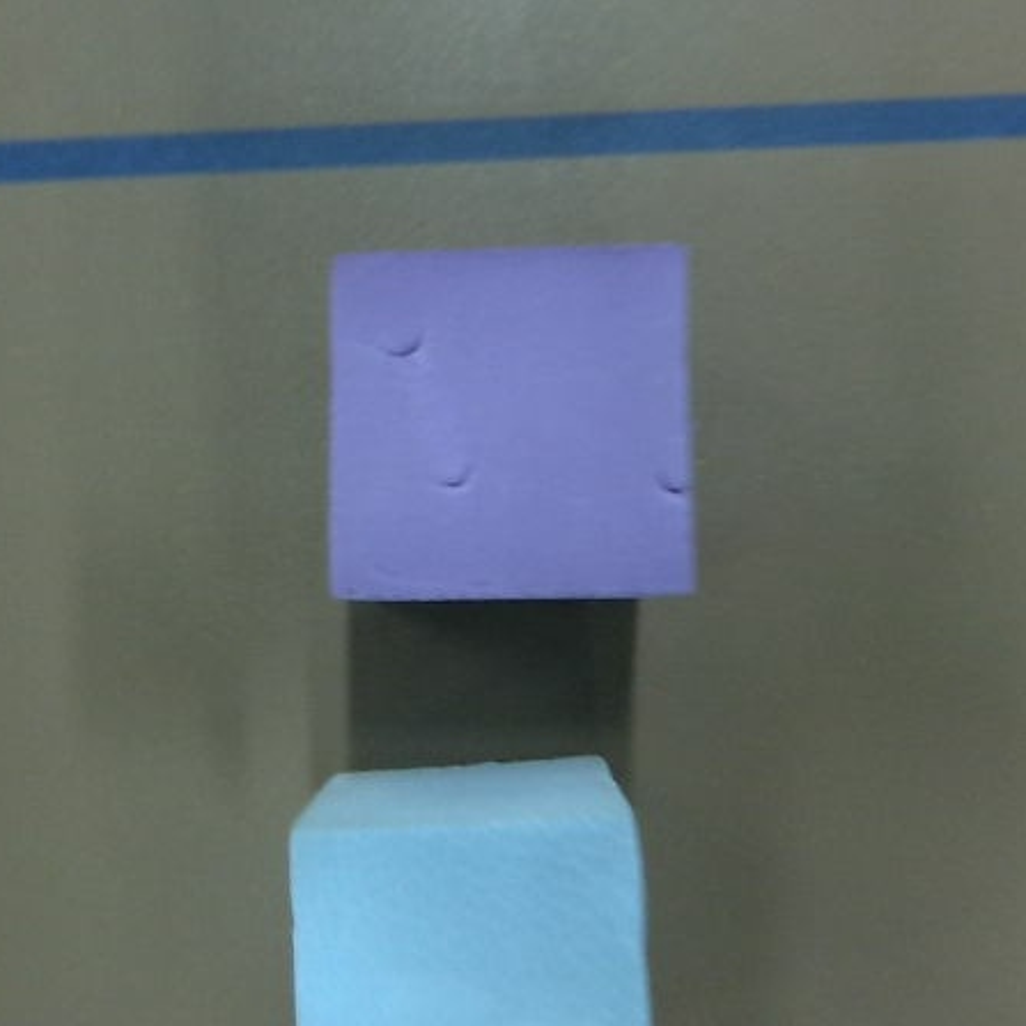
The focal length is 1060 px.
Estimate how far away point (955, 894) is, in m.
0.228
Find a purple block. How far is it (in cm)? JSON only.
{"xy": [510, 437], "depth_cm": 17.9}
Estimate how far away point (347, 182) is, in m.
0.248
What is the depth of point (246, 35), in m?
0.252
